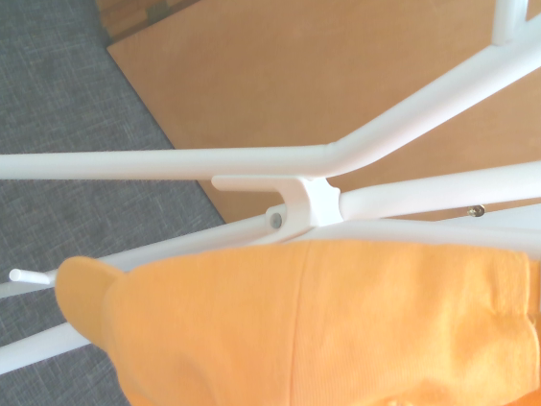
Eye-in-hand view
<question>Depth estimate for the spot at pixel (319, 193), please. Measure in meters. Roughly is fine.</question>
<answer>Looks like 0.3 m.</answer>
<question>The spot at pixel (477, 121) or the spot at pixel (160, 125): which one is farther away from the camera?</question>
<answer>The more distant is the spot at pixel (160, 125).</answer>
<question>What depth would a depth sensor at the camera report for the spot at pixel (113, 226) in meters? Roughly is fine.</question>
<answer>About 1.7 m from the camera.</answer>
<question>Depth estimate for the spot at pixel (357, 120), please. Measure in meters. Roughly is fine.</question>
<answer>1.7 m.</answer>
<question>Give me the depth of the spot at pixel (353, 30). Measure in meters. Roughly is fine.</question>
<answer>1.5 m, roughly.</answer>
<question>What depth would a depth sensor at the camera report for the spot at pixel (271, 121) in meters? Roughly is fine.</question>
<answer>Somewhere near 1.7 m.</answer>
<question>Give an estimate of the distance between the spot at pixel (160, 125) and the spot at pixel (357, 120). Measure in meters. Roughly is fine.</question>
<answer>Somewhere around 0.7 m.</answer>
